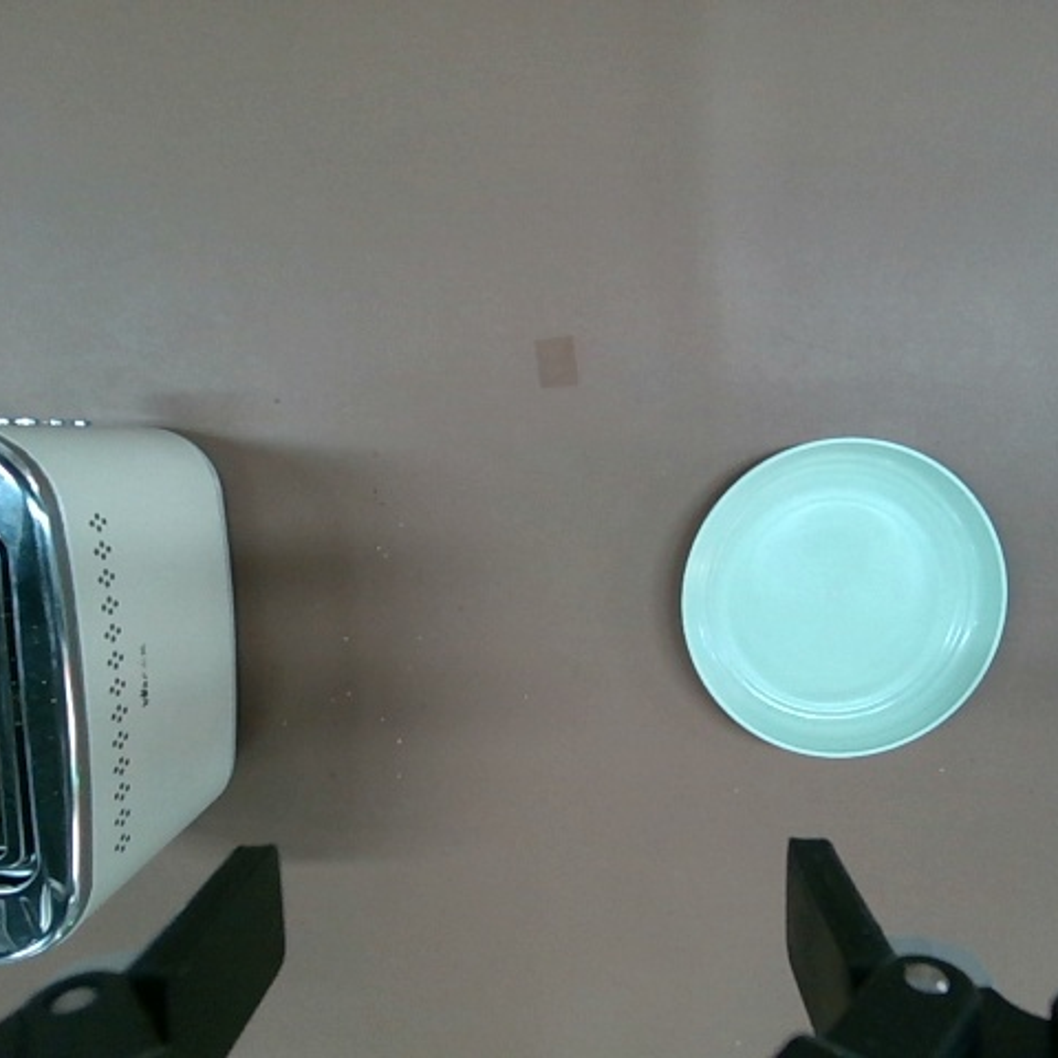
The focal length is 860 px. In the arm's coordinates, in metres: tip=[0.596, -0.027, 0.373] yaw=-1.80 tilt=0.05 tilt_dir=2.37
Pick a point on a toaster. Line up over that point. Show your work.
Toaster: pixel (60, 596)
Where the gripper would land: (593, 558)
Gap right in the image ≈ -0.225 m
Gap up in the image ≈ 0.015 m (as if seen from straight overhead; perspective puts the point's pixel below the landing spot)
Image right, in the arm's axes = (cos(yaw), sin(yaw)) = (cos(-1.80), sin(-1.80)) = (-0.227, -0.974)
Image up, in the arm's axes = (-sin(yaw), cos(yaw)) = (0.974, -0.227)
Move = gap right × image right + gap up × image up = -0.225 × (-0.227, -0.974) + 0.015 × (0.974, -0.227) = (0.066, 0.216) m
Target = tip + move = (0.596, -0.027) + (0.066, 0.216) = (0.662, 0.189) m
Length of the move = √(0.066² + 0.216²) = 0.226 m
Lined up to begin with (within 0.02 m)? 0.226 ≥ 0.02, so no
